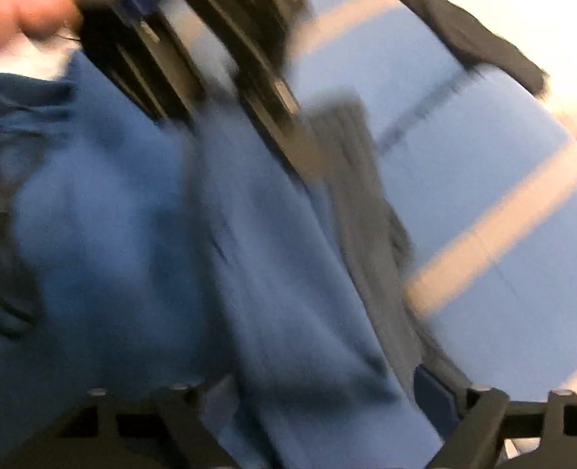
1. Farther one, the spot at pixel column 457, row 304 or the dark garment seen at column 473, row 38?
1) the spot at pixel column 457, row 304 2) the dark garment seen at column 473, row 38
2) the dark garment seen at column 473, row 38
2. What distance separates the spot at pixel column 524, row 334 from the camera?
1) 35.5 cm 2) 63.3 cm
1) 35.5 cm
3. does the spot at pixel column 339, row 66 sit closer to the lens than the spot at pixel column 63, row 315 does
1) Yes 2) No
2) No
